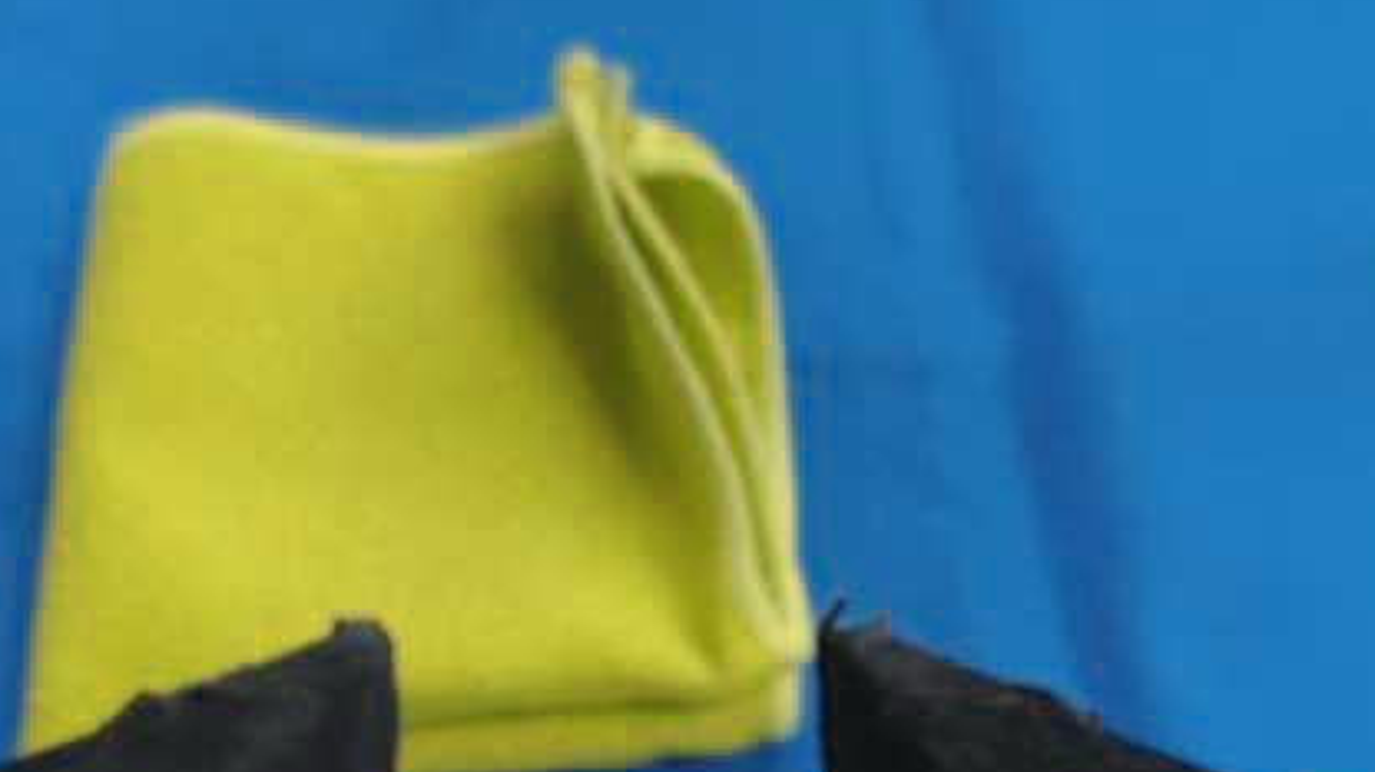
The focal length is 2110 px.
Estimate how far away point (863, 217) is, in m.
0.420
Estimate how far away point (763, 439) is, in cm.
36.3
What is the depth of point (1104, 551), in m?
0.372
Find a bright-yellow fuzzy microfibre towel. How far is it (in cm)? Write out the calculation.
Pixel: (445, 386)
Edge pixels: (57, 453), (786, 392)
Span in pixels = sqrt((786 - 57)**2 + (453 - 392)**2) = 732 px
Physical span ~ 13.2 cm
Depth = focal length * physical span / span in pixels = 2110 * 13.2 / 732 = 38.0 cm
